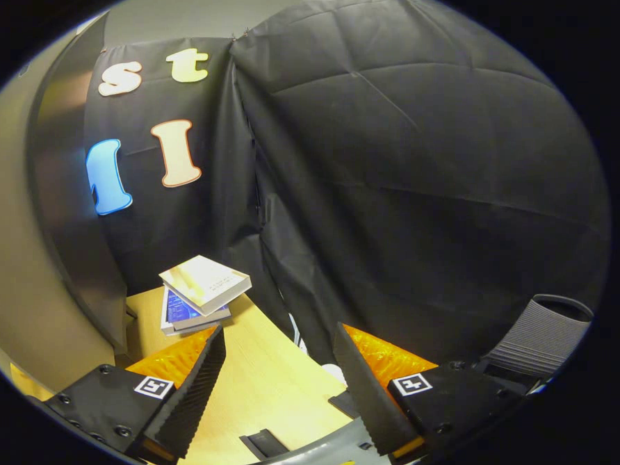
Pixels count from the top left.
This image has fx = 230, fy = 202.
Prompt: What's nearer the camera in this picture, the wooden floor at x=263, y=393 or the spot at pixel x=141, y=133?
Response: the wooden floor at x=263, y=393

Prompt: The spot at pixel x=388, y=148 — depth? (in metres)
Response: 0.461 metres

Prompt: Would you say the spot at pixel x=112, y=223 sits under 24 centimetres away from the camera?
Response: nope

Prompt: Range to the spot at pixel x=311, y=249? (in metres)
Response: 0.800 metres

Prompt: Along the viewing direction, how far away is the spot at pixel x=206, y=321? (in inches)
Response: 18.3 inches

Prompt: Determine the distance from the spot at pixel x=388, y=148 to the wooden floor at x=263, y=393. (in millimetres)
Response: 651 millimetres

